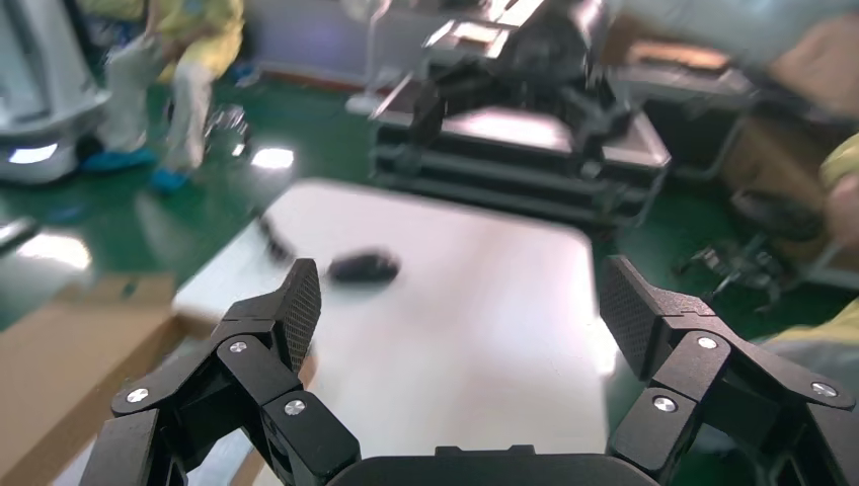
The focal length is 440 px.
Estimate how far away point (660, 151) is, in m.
1.858
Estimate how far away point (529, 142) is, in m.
1.820
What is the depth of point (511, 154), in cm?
188.9
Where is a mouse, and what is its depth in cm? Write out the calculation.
Location: (368, 267)
Opposite edges: (329, 266), (399, 266)
Apparent size = 399 - 329 = 70 px
Physical size ~ 10.5 cm
Distance = focal length * physical size / apparent size = 440 * 10.5 / 70 = 66.0 cm
